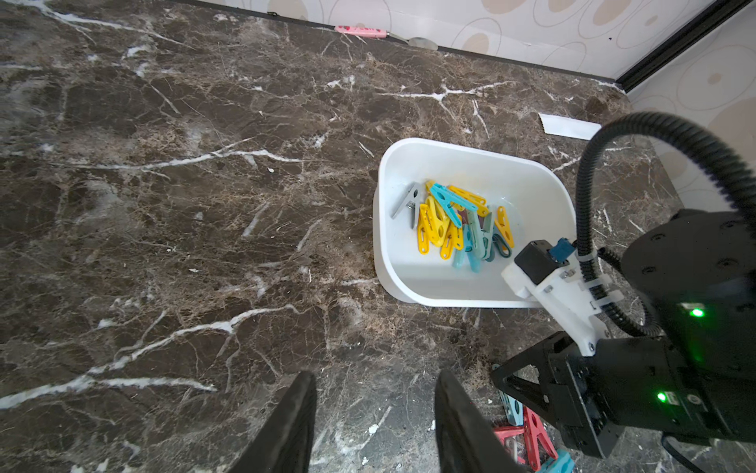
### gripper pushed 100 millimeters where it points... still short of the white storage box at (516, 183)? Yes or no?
yes

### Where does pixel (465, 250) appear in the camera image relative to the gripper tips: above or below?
above

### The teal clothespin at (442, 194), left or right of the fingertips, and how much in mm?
80 right

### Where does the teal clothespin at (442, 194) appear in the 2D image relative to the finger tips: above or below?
above

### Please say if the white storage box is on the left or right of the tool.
right

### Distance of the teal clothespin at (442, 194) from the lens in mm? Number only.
310

